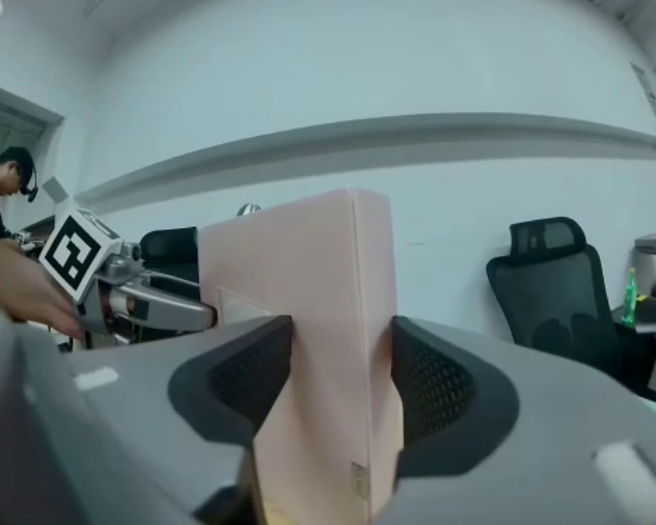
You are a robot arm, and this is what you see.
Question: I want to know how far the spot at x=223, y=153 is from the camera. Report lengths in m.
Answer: around 0.831 m

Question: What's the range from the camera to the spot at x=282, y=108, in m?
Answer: around 0.694 m

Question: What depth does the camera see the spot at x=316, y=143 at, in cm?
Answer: around 82.9 cm

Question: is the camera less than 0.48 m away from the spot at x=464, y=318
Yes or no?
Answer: no

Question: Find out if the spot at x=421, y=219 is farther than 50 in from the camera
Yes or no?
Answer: no

